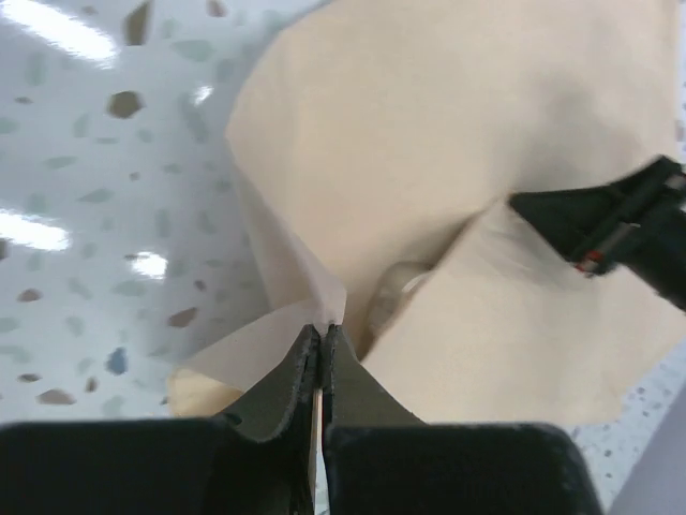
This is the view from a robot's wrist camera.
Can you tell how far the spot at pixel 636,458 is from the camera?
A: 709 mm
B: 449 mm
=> A
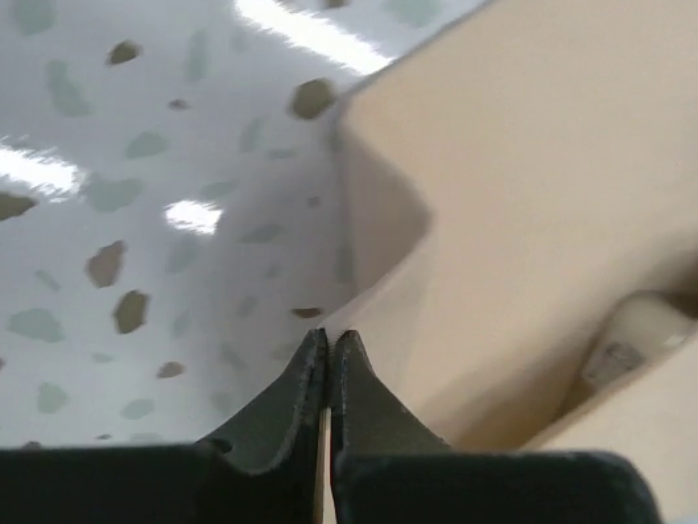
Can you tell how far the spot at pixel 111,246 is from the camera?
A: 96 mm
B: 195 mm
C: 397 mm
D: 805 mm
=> B
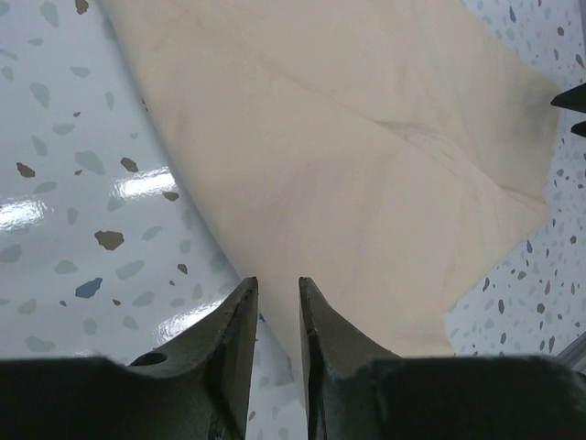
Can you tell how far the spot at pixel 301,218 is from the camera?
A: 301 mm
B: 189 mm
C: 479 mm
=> A
